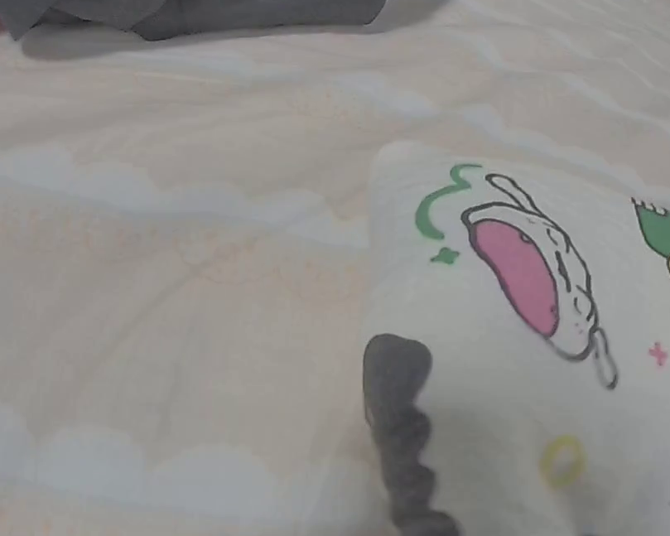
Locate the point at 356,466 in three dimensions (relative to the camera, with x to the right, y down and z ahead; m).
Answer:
(0.003, 0.046, 0.096)

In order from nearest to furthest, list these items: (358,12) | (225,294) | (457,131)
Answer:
1. (225,294)
2. (457,131)
3. (358,12)

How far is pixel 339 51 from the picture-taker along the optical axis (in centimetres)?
19.6

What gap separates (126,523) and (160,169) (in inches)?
3.94

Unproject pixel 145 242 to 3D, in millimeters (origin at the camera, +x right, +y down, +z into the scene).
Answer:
(-54, -8, 126)

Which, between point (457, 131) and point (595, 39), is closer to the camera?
point (457, 131)

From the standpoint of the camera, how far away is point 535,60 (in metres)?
0.23

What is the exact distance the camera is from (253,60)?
182 millimetres

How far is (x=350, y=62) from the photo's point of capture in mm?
192

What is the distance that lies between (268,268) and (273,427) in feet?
0.14

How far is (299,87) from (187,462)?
14.0 cm

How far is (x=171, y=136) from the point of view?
0.492 feet

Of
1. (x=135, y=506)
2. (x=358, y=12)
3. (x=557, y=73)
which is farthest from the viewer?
(x=557, y=73)

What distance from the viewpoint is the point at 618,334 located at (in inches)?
4.13

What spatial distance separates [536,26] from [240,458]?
0.32 m

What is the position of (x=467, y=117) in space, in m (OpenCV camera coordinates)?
(0.054, -0.068, 0.181)

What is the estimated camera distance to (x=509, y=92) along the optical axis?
7.98 inches

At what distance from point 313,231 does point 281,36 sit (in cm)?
11.6

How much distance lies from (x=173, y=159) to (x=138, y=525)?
105mm

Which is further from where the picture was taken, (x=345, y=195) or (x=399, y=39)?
(x=399, y=39)

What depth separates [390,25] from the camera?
22.3 cm

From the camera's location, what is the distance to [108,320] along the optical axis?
112 millimetres

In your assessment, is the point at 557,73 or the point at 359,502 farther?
the point at 557,73
